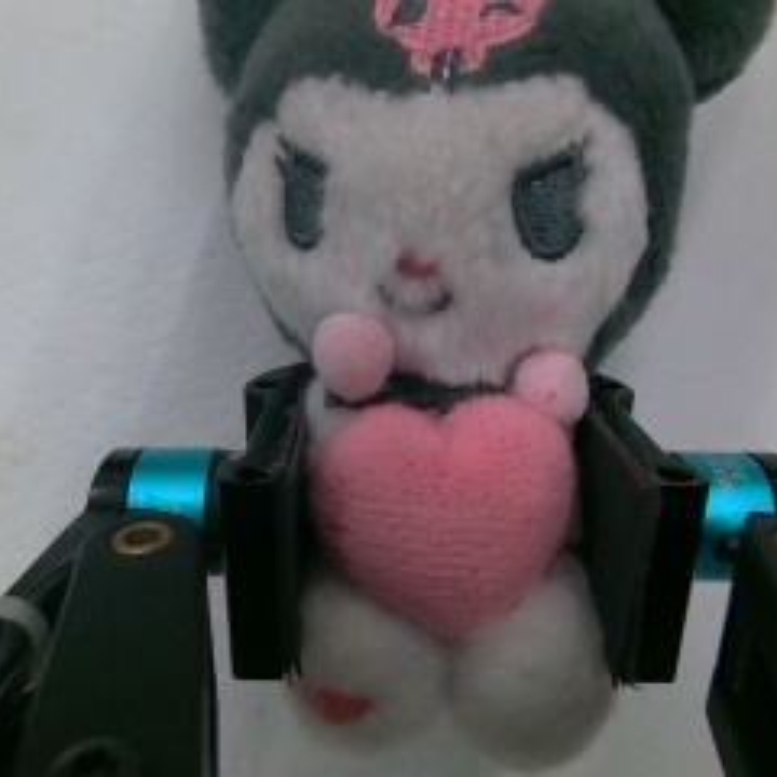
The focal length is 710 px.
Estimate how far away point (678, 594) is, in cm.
7.3
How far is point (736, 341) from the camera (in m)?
0.129
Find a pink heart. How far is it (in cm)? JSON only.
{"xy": [445, 503], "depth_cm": 6.7}
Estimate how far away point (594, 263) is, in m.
0.065
